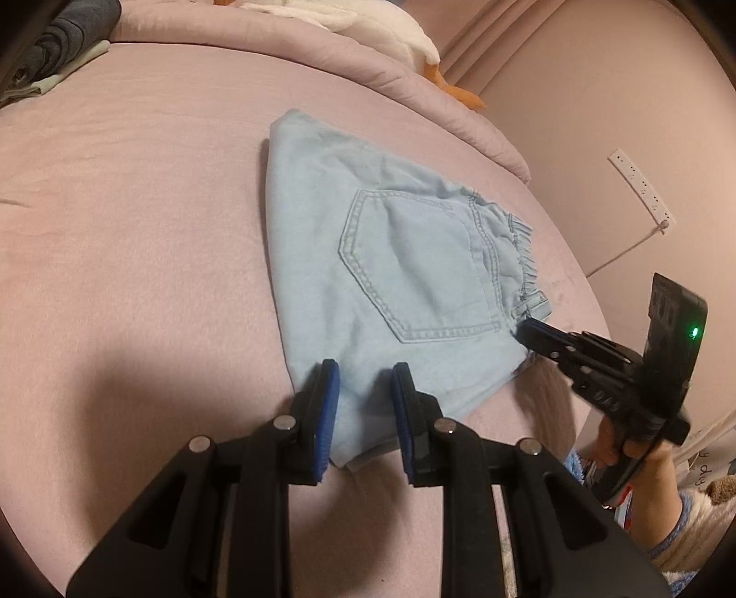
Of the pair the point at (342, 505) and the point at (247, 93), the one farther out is the point at (247, 93).
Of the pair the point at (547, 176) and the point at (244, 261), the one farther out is the point at (547, 176).
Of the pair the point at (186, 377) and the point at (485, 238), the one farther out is the point at (485, 238).
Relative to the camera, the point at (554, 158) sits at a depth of 38.8 inches.
